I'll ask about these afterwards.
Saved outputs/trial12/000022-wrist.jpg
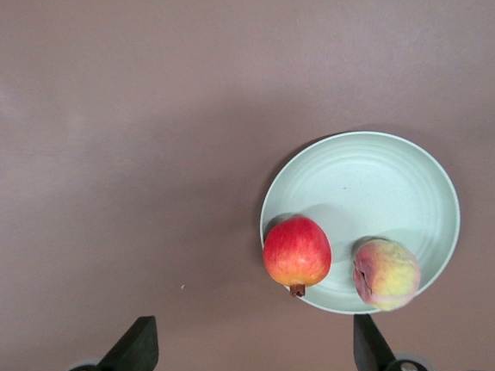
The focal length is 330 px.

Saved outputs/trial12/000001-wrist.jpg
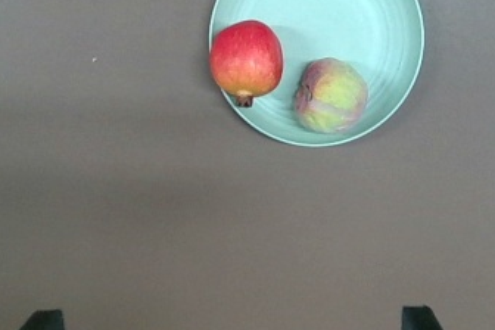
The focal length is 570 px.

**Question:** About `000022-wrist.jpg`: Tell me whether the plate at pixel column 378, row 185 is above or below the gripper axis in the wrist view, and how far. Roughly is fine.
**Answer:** up by 50 millimetres

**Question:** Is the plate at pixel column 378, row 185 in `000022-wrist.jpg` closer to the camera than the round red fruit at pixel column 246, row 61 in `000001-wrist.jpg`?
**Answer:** yep

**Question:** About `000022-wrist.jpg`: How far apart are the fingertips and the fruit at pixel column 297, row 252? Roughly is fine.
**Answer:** approx. 188 millimetres

